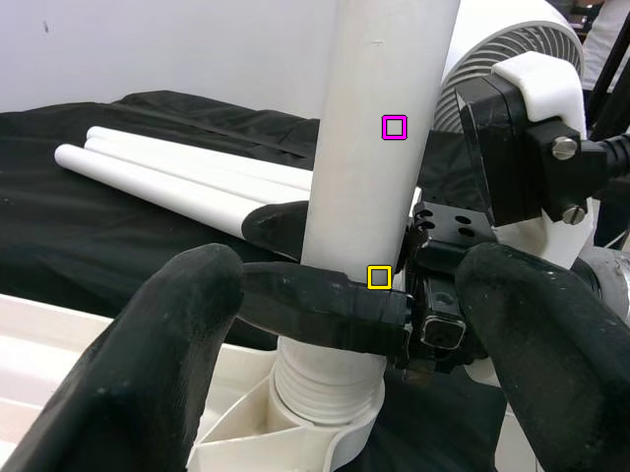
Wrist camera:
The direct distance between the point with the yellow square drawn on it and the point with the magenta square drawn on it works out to 2.1 inches.
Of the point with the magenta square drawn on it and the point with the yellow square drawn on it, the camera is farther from the point with the yellow square drawn on it.
